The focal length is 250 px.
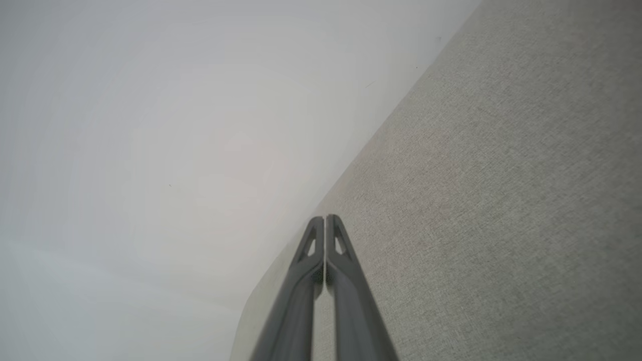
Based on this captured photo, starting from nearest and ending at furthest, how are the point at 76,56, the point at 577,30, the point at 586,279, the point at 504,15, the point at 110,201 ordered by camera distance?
1. the point at 586,279
2. the point at 577,30
3. the point at 504,15
4. the point at 76,56
5. the point at 110,201

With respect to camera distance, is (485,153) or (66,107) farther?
(66,107)

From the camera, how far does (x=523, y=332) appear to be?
0.133 metres

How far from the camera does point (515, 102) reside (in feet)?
0.646

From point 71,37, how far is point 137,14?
13.4 cm

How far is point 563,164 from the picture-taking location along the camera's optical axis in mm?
149

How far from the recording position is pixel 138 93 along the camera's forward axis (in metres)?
0.499

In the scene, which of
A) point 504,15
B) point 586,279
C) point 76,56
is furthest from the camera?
point 76,56

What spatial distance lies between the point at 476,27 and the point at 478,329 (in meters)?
0.330

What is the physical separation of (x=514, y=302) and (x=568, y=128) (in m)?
0.115

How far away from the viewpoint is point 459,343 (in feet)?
0.520

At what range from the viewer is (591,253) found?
0.122 m

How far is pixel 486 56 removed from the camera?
0.255 metres

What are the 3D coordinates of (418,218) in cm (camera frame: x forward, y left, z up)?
(23.1, -9.1, -3.5)

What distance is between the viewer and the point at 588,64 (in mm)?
159

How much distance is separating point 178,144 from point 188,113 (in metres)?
0.085

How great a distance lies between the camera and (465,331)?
159 mm

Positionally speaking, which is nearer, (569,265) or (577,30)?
(569,265)

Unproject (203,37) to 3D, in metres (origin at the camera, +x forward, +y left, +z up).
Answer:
(0.444, 0.210, 0.259)

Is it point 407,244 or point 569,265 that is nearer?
point 569,265

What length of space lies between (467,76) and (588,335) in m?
0.244

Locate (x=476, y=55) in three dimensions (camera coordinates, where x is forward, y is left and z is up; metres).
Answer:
(0.270, -0.172, 0.137)

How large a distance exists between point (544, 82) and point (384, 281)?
20.7cm
